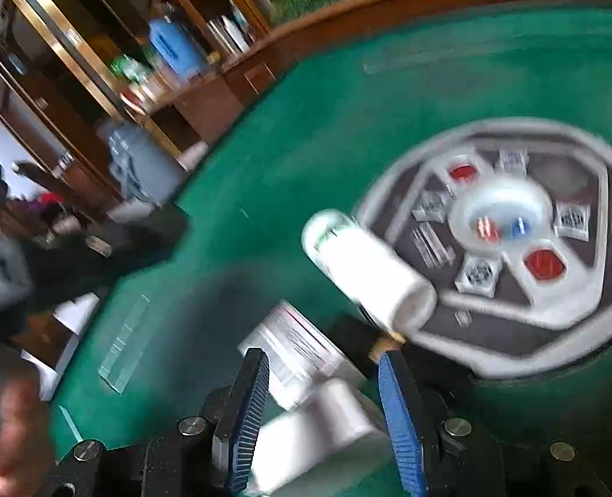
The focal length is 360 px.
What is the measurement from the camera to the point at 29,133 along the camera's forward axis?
3.000 meters

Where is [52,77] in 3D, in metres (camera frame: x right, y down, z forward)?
(-2.819, -1.955, 2.931)

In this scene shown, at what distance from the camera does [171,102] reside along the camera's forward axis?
1.690 meters

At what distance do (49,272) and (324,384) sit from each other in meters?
0.114

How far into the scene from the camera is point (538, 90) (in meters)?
0.240

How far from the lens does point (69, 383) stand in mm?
328

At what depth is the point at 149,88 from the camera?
1.788m

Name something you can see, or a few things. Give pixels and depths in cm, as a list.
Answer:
- adapter [320, 438]: 11.2 cm

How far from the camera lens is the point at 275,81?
2.040ft

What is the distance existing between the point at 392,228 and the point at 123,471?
19.8 cm

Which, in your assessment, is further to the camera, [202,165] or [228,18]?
[228,18]

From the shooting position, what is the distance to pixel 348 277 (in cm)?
17.7

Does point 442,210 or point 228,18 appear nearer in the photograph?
point 442,210

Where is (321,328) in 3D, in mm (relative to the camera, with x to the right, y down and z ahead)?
(9, 46, 203)

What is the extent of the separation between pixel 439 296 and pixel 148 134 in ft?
3.917

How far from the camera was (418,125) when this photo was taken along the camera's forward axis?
0.288m

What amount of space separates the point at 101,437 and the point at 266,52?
1510 millimetres
